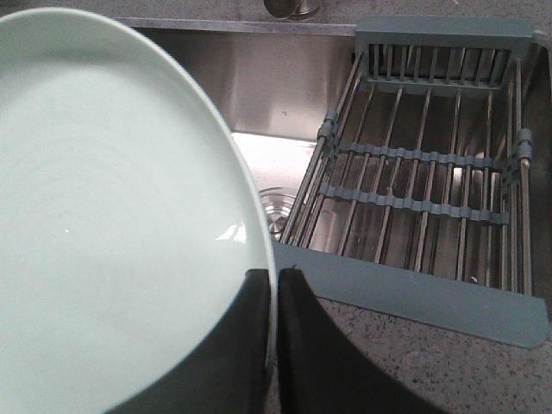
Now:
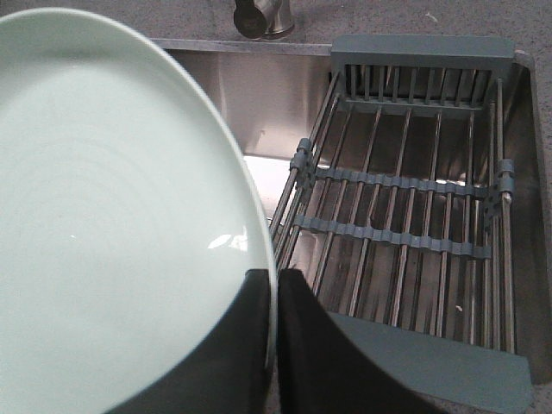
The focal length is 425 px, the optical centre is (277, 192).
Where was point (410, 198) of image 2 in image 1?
[430, 170]
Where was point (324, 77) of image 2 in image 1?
[348, 57]
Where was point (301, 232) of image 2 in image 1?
[325, 201]
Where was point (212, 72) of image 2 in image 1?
[237, 53]
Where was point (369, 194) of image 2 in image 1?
[391, 166]
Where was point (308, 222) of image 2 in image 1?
[332, 190]
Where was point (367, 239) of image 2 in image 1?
[389, 206]
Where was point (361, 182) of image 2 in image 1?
[383, 155]
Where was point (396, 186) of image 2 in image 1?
[417, 159]
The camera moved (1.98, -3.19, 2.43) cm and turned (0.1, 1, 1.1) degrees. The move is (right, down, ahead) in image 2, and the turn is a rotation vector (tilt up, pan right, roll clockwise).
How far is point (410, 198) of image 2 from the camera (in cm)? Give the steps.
Same point in image 1: (430, 170)
Lens distortion: small
Corrected for the turn = (430, 170) rotated by (-0.1, -1, -1.1) degrees = (421, 168)
Disparity in y = 168 - 198 = -30 px
Pixels from centre = 168 - 192 = -24 px
Depth = (focal length * move down - pixels from centre * move ahead) / disparity = (425 * (-3.19) - (-24) * 2.43) / (-30) = (-1355.75 - (-58.32)) / (-30) = -1297.43 / (-30) = 43.2 cm
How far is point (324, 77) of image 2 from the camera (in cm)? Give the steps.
Same point in image 1: (348, 57)
Lens distortion: small
Corrected for the turn = (348, 57) rotated by (-0.1, -1, -1.1) degrees = (338, 57)
Disparity in y = 57 - 77 = -20 px
Pixels from centre = 57 - 192 = -135 px
Depth = (focal length * move down - pixels from centre * move ahead) / disparity = (425 * (-3.19) - (-135) * 2.43) / (-20) = (-1355.75 - (-328.05)) / (-20) = -1027.7 / (-20) = 51.4 cm
